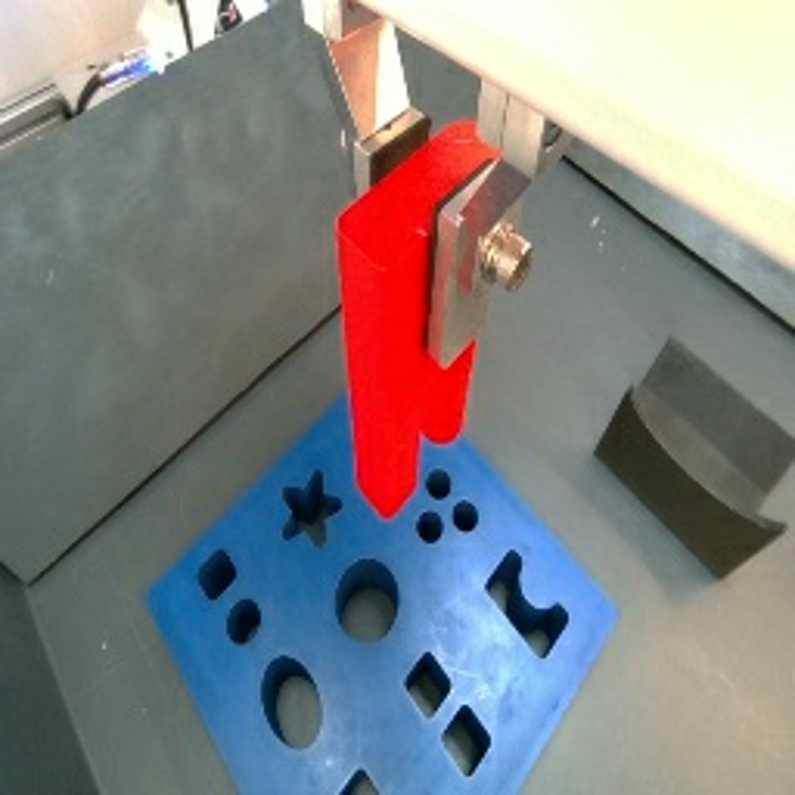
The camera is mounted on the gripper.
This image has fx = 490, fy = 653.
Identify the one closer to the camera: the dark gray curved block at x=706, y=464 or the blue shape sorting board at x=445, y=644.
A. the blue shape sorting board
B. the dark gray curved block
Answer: A. the blue shape sorting board
